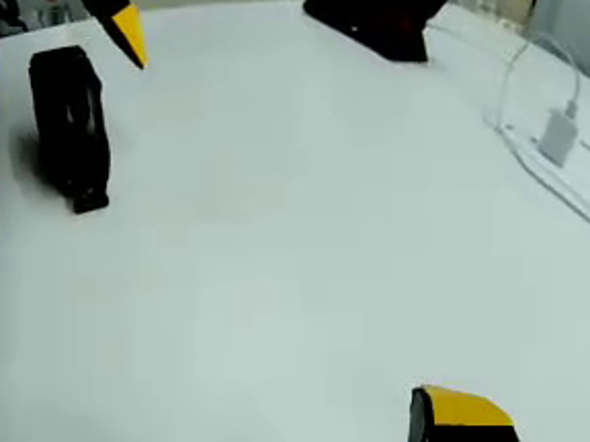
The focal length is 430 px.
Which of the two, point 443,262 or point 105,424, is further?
point 443,262

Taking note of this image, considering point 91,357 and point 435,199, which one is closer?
point 91,357

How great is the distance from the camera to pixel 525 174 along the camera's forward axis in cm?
35.9

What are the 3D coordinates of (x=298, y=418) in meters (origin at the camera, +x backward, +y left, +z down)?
(-0.182, -0.006, 0.088)

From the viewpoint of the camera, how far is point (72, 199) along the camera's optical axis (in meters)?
0.261

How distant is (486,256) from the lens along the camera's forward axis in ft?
0.907

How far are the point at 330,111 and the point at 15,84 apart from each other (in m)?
0.330

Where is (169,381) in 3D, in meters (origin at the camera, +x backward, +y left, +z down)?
(-0.182, 0.053, 0.074)

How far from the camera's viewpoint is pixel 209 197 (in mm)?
279

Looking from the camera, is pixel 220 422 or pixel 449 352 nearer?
pixel 220 422

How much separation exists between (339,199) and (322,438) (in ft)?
0.531

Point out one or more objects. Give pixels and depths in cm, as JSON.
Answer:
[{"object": "tape measure", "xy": [70, 123], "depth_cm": 25.6}]

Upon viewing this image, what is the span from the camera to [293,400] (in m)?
0.187

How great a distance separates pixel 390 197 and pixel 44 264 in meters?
0.230

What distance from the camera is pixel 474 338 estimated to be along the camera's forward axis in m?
0.228

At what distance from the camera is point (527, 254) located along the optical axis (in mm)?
285

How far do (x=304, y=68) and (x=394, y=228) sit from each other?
0.826 ft

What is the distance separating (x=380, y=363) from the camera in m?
0.209
